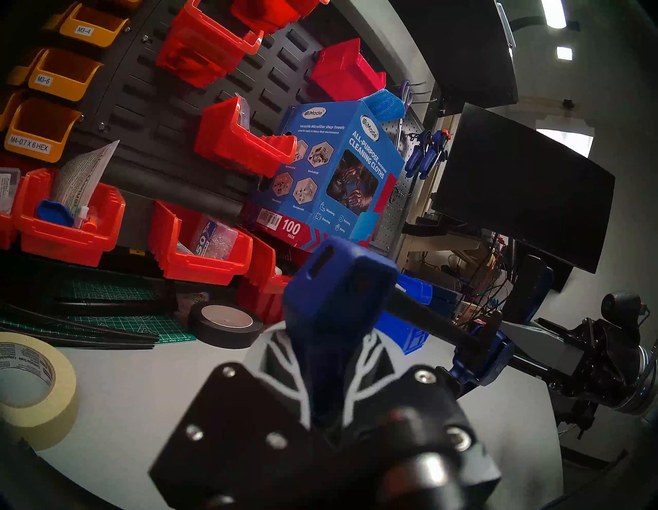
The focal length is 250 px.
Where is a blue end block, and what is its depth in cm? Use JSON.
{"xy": [338, 285], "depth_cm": 7.9}
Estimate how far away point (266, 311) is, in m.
0.450
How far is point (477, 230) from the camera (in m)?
1.031
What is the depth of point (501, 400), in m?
0.430
